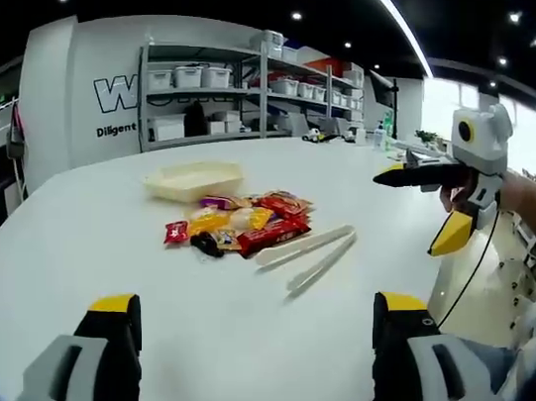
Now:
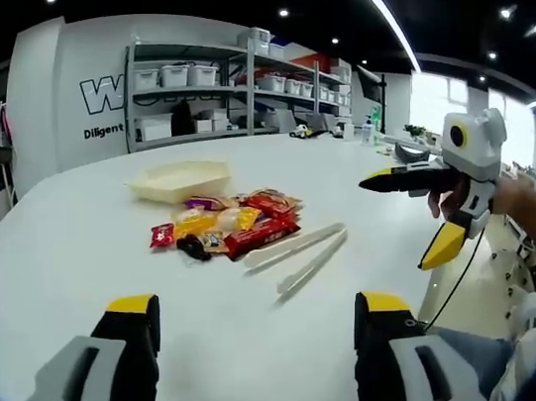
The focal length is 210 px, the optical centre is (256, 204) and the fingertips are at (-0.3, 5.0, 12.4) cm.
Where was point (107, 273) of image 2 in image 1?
[119, 268]
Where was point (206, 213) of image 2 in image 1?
[219, 212]
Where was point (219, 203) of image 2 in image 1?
[232, 203]
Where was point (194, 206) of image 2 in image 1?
[208, 205]
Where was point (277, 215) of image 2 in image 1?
[289, 216]
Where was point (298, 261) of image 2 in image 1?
[308, 260]
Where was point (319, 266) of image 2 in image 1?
[328, 266]
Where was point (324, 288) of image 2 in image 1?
[333, 287]
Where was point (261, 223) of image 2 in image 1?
[273, 223]
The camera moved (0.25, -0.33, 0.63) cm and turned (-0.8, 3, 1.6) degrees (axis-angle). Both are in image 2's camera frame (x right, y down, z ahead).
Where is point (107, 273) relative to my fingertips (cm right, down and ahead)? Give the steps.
Same point in image 1: (119, 268)
Lens distortion: too large to triangulate
Estimated depth ≈ 17.4 cm
Right of the camera ≈ -16.1 cm
Down from the camera ≈ 7.5 cm
Offset = (right, down, depth) − fingertips = (-16.1, 7.5, 17.4) − (-0.3, 5.0, 12.4) = (-15.8, 2.5, 5.0) cm
Between the fingers? no
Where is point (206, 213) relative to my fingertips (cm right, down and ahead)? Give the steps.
Same point in image 1: (219, 212)
Lens distortion: small
With the camera's turn undone = (219, 212) rotated by (0.8, -3, -1.6) degrees = (208, 210)
Disparity in y = 210 − 213 = -3 px, too small to triangulate
Estimated depth ≈ 28.4 cm
Right of the camera = (x − centre x) × depth ÷ focal length = (206 − 256) × 28.4 ÷ 210 = -6.8 cm
Down from the camera = (y − centre y) × depth ÷ focal length = (213 − 204) × 28.4 ÷ 210 = 1.2 cm
Offset = (right, down, depth) − fingertips = (-6.8, 1.2, 28.4) − (-0.3, 5.0, 12.4) = (-6.5, -3.8, 16.0) cm
Between the fingers? no
